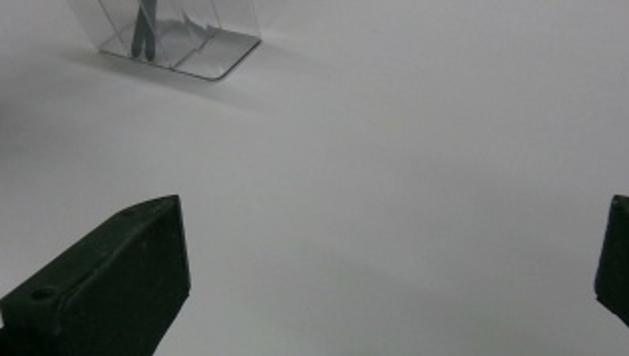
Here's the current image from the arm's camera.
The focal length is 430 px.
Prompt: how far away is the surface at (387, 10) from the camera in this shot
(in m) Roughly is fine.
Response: 0.34 meters.

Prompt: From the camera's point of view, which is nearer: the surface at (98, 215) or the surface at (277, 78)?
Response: The surface at (98, 215).

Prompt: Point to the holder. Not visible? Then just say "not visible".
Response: (200, 4)

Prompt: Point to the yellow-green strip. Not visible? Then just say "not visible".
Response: not visible

